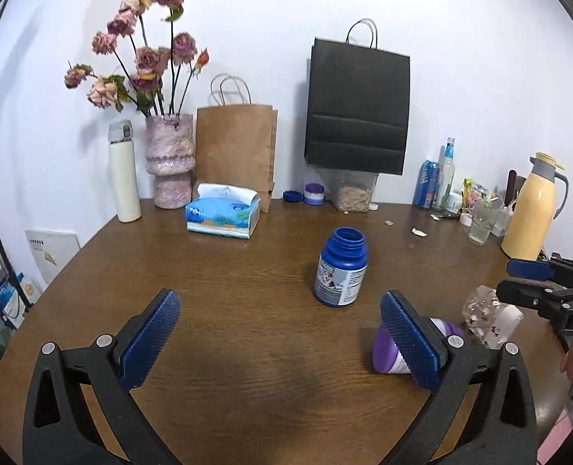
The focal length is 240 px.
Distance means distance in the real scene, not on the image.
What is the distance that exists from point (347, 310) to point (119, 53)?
0.845 meters

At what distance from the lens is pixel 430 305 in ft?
1.032

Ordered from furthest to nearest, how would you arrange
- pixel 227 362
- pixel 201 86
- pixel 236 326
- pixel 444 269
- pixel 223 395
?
1. pixel 201 86
2. pixel 444 269
3. pixel 236 326
4. pixel 227 362
5. pixel 223 395

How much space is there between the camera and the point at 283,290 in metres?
0.341

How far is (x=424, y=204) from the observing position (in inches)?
28.58

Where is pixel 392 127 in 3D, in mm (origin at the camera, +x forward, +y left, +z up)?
(503, -264, 256)

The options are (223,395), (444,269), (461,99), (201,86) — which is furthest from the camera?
(461,99)

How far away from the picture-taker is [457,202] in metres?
0.712

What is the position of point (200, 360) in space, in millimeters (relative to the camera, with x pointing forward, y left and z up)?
(219, 92, -141)

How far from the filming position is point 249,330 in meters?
0.268

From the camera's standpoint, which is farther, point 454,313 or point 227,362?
point 454,313

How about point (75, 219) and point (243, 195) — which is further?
point (75, 219)

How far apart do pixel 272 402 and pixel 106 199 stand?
0.785m

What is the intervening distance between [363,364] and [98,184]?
0.857m

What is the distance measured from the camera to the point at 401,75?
43.9 centimetres

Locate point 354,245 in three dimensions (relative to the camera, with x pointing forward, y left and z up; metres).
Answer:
(0.281, -0.083, -0.017)

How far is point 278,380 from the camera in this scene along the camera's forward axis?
209 millimetres

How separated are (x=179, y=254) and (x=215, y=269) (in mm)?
82

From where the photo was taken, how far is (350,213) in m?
0.639

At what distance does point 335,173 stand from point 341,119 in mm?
187

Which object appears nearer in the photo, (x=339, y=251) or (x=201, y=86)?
(x=339, y=251)

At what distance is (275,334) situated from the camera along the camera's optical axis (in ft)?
0.876

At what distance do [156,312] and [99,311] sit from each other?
271mm
